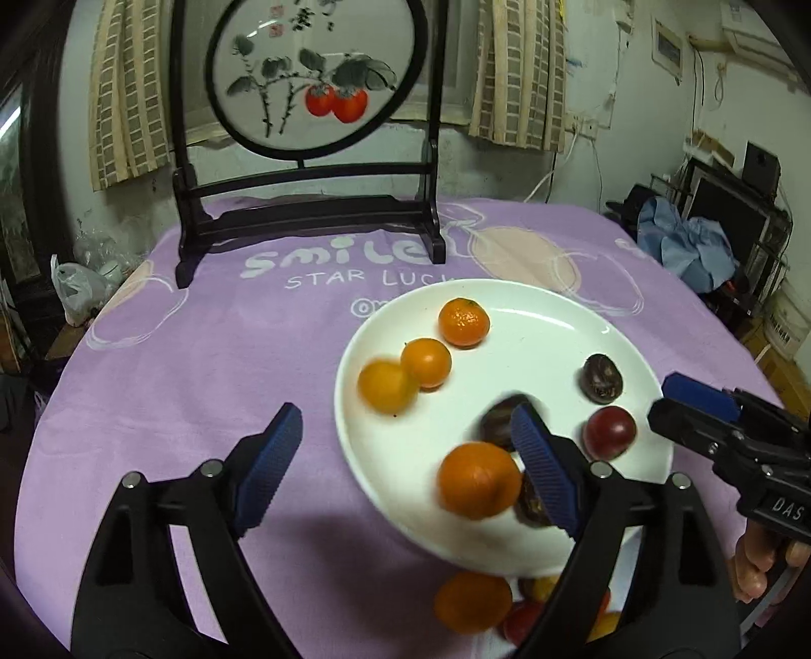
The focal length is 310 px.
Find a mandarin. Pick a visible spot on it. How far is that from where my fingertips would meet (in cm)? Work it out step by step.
Where the fingertips would meet: at (404, 402), depth ≈ 13.1 cm
Mandarin: at (464, 322), depth ≈ 24.6 cm
Ahead = object depth - fingertip depth = 24.6 - 13.1 = 11.5 cm
Right of the fingertips ≈ 4.7 cm
Down from the fingertips ≈ -3.4 cm
Total distance = √(ahead² + right² + down²) = √(11.5² + 4.7² + (-3.4)²) = 12.9 cm
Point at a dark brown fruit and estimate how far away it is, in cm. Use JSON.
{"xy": [602, 379], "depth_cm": 20.9}
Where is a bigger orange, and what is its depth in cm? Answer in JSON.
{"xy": [479, 479], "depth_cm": 13.1}
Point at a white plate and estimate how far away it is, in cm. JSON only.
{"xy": [532, 304], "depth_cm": 28.8}
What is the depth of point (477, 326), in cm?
24.8
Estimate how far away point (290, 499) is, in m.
0.16
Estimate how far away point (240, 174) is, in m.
0.84
